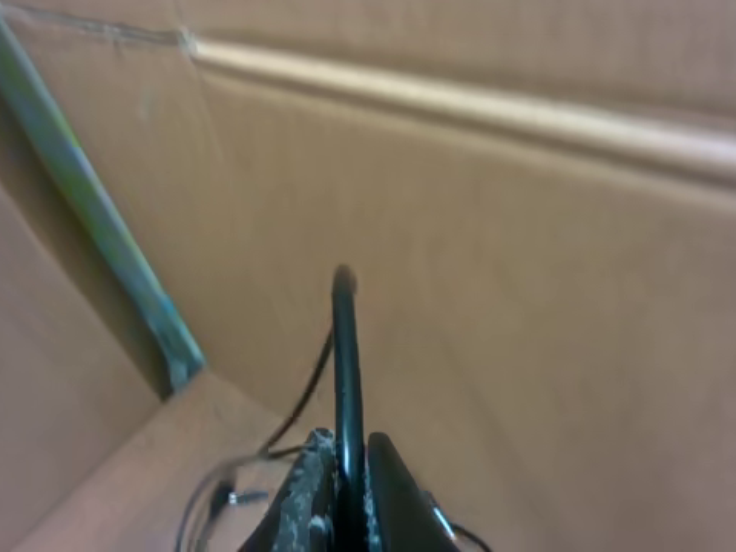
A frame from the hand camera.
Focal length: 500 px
Please report the distance between the lens and the spot at pixel [278, 422]. Reply in plain English. From where the picture was taken, the spot at pixel [278, 422] is about 58.6 centimetres away.
Find which of the spot at pixel [272, 201] and the cardboard wall at [566, 308] lies farther from the camera. Reply in plain English. Of the spot at pixel [272, 201] and the cardboard wall at [566, 308], the camera is farther from the spot at pixel [272, 201].
What's the distance to the spot at pixel [394, 399] from the camera position? Reply in plain English. The picture puts the spot at pixel [394, 399] at a depth of 36.7 centimetres.
